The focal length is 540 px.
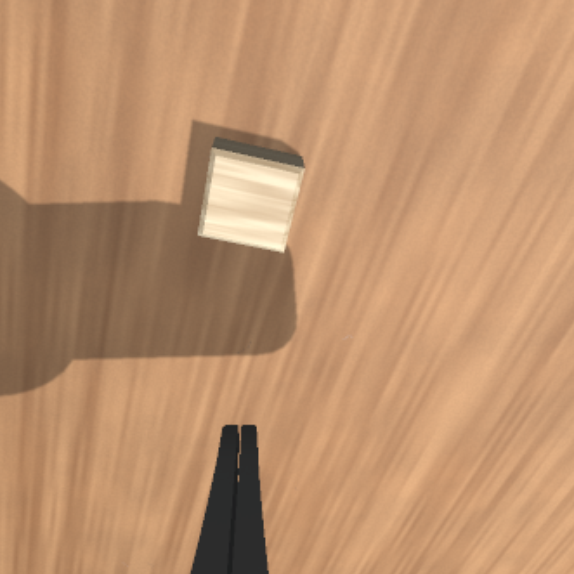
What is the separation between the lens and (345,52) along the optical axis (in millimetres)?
136

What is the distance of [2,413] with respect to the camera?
0.18 m

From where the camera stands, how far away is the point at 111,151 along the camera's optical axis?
14.4 centimetres

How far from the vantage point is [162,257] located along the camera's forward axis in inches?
6.22

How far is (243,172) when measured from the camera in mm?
133

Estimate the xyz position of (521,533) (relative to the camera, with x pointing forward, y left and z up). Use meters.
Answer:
(0.220, -0.096, -0.102)

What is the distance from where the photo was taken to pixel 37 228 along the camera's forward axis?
15.2cm

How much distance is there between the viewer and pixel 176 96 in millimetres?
138

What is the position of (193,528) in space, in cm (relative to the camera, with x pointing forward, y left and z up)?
(21.2, 3.8, -9.7)

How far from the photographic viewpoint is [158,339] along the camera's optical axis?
171 millimetres
